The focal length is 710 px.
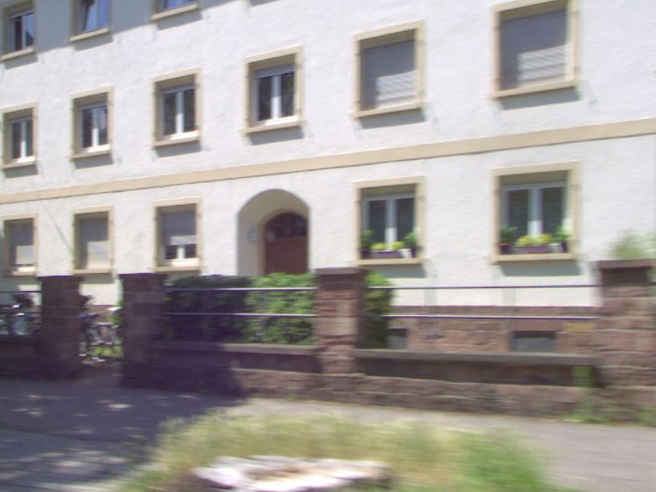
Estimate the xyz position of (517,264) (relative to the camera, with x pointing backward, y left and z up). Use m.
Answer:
(-13.90, -3.43, -0.36)

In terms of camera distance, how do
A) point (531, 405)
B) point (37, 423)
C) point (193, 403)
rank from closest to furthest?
point (37, 423), point (531, 405), point (193, 403)

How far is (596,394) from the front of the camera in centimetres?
762

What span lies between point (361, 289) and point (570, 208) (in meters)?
6.34

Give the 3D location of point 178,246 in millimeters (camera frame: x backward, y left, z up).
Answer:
(-17175, 3697, 14)

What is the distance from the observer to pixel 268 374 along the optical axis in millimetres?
9004

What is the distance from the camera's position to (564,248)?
1362 centimetres

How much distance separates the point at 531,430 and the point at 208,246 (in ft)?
35.0

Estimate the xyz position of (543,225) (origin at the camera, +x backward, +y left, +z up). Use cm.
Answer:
(-1426, -398, 35)

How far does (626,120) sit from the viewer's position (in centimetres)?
1337

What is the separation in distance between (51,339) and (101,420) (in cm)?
376

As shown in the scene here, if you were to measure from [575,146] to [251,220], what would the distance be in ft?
22.4

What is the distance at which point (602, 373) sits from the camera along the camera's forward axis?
7653 millimetres

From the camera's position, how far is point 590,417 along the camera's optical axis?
7.53 metres

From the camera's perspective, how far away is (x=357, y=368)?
861 cm

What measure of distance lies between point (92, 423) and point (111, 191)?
11.5 meters

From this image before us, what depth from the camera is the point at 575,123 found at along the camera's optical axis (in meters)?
13.7

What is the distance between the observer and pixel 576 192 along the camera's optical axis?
13.6m

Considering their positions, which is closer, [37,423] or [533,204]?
[37,423]

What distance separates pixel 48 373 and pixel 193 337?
98.6 inches

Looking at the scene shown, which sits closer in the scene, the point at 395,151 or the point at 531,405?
the point at 531,405

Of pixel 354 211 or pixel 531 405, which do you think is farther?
pixel 354 211

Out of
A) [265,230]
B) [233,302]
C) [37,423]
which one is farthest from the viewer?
[265,230]
